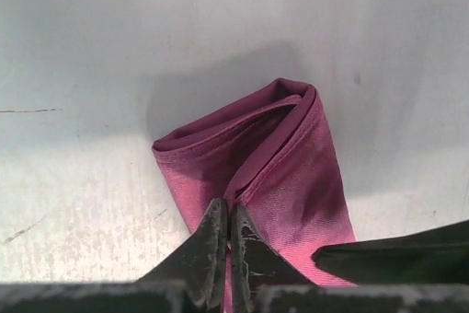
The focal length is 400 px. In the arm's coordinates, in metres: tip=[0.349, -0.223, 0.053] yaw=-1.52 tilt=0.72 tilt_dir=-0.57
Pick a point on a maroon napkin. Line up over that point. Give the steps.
Maroon napkin: at (251, 156)
Going straight down, the gripper lands at: (197, 185)
Gap right in the picture ≈ 0.022 m
Gap up in the picture ≈ 0.014 m
Picture right, in the arm's axes = (cos(yaw), sin(yaw)) = (cos(-1.52), sin(-1.52)) = (0.051, -0.999)
Picture up, in the arm's axes = (-sin(yaw), cos(yaw)) = (0.999, 0.051)
Move = gap right × picture right + gap up × picture up = 0.022 × (0.051, -0.999) + 0.014 × (0.999, 0.051) = (0.015, -0.021) m
New position = tip + move = (0.349, -0.223) + (0.015, -0.021) = (0.364, -0.244) m
Distance to move = √(0.015² + (-0.021)²) = 0.026 m
Lined up already (within 0.02 m)? 0.026 ≥ 0.02, so no
